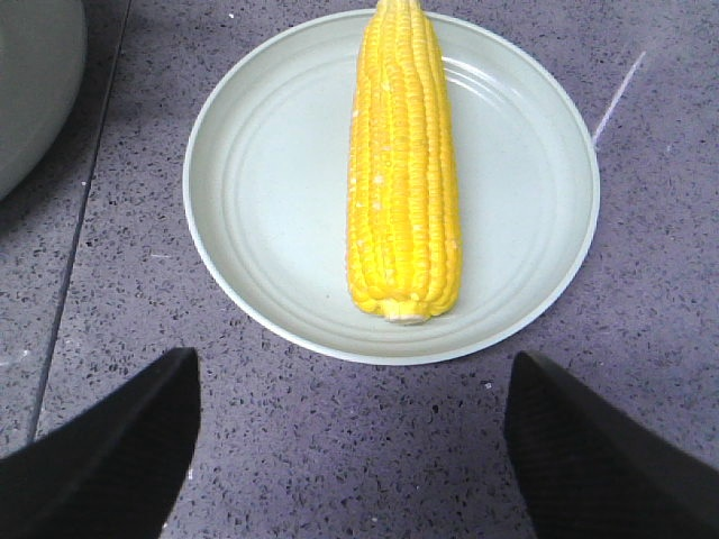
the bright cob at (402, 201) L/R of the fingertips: Right
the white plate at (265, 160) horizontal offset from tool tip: Left 4.7 cm
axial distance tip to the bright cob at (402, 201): 12.1 cm
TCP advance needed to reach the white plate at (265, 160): 18.4 cm
